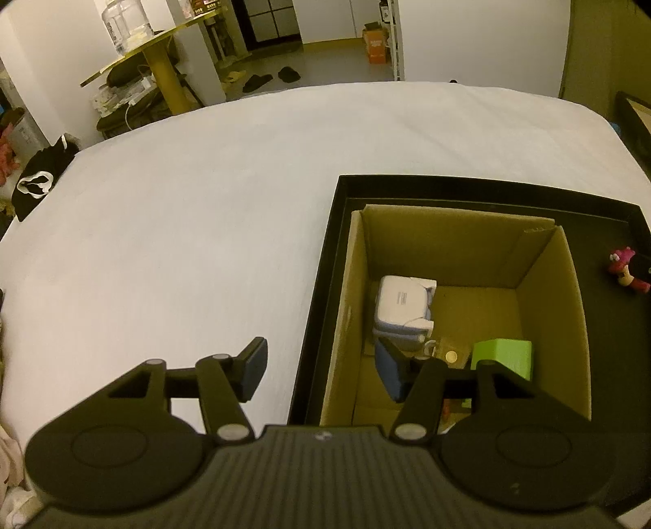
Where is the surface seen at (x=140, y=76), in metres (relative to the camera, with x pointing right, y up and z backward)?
(-0.898, 0.972, -1.068)

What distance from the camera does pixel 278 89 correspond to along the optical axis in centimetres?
160.4

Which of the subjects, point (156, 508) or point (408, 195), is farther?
point (408, 195)

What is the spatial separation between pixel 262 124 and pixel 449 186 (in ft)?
1.19

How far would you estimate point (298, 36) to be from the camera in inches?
87.75

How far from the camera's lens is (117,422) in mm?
53

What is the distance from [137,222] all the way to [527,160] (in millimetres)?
583

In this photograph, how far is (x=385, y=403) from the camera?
203 millimetres

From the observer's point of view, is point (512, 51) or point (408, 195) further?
point (512, 51)

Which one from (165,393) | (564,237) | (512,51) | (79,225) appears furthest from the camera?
(512,51)

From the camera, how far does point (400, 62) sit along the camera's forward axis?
4.030 ft

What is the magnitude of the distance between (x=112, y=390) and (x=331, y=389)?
0.10m

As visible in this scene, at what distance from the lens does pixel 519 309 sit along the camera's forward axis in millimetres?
215

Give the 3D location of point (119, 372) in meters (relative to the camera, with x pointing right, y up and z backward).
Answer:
(-0.221, -0.109, -0.265)

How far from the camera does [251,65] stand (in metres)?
2.06

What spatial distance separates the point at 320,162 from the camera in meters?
0.39

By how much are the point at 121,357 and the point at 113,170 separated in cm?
50.2
